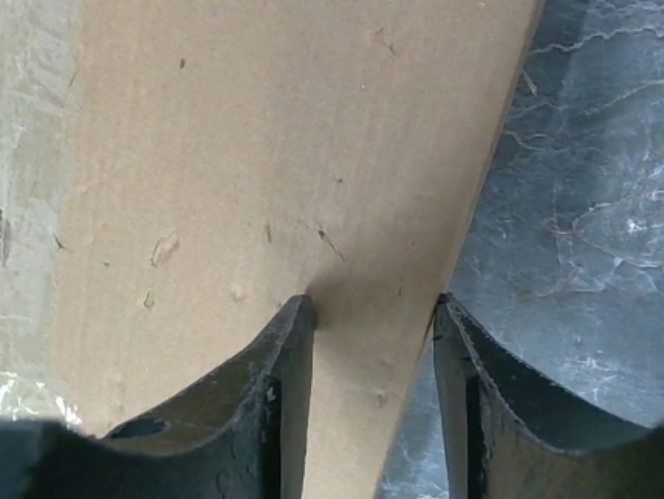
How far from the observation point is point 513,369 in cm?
9.6

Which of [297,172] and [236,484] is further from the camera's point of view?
[297,172]

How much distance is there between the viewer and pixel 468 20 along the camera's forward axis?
12.0 cm

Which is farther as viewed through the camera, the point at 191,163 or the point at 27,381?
the point at 27,381

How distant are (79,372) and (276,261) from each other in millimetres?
78

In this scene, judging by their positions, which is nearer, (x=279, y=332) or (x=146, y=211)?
(x=279, y=332)

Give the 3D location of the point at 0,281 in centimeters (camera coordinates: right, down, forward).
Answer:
(-9.7, 0.9, 18.6)

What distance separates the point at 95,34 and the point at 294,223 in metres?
0.067

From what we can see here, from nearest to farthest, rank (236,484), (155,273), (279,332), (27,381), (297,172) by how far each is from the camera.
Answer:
1. (236,484)
2. (279,332)
3. (297,172)
4. (155,273)
5. (27,381)

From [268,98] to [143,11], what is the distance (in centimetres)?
3.7

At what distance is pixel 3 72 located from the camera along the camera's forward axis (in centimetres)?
16.4

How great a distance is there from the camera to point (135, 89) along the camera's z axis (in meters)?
0.150

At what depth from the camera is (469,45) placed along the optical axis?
0.398ft

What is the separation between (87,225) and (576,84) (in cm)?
13.2

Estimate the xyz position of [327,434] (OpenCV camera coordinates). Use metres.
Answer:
(-0.001, 0.048, 0.160)

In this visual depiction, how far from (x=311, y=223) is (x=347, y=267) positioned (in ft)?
0.043

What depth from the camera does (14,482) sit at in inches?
1.36

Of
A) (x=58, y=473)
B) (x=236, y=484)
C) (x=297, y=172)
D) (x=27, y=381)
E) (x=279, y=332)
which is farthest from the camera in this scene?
(x=27, y=381)

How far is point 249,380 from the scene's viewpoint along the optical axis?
0.096 m

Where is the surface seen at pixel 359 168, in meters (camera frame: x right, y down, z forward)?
(0.006, -0.018, 0.135)

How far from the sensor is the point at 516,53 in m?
0.121

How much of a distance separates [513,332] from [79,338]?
12.5 cm

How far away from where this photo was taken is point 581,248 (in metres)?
0.154
